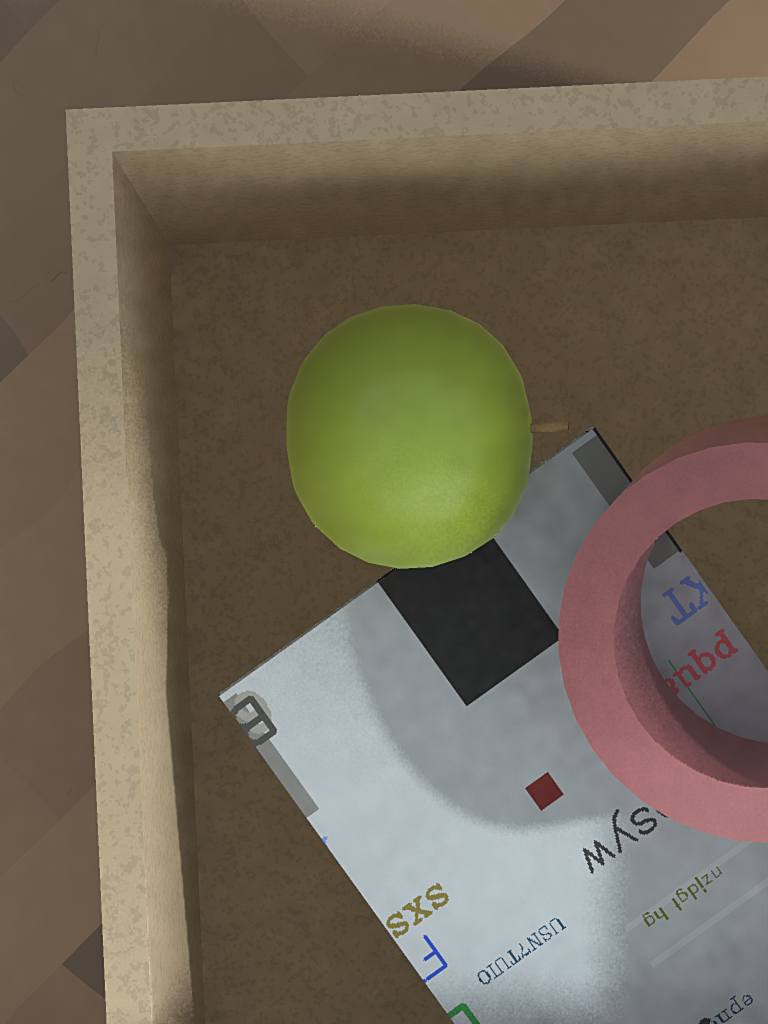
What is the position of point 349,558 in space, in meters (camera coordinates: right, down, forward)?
(-0.011, 0.014, 1.021)

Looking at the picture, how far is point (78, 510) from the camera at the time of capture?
1.02 metres

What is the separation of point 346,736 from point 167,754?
0.163 ft

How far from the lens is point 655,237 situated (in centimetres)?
102.4

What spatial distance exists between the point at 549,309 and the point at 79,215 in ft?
0.82

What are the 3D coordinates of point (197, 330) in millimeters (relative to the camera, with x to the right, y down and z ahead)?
(-58, -57, 1023)

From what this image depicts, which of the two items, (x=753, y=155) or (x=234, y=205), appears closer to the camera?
(x=753, y=155)

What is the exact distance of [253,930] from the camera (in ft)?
3.34

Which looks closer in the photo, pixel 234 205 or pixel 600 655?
pixel 600 655

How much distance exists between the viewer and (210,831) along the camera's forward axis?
1.02 meters

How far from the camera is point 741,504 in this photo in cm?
102.2

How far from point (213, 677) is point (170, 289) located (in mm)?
121

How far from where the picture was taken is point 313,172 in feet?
2.84

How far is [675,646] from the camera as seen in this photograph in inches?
35.59

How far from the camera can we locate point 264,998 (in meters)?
1.02

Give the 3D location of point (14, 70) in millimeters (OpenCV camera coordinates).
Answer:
(-116, -138, 1028)

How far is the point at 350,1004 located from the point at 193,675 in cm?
11.3

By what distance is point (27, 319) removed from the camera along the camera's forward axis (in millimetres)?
1026

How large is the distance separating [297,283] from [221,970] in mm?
215

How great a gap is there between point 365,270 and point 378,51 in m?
0.07
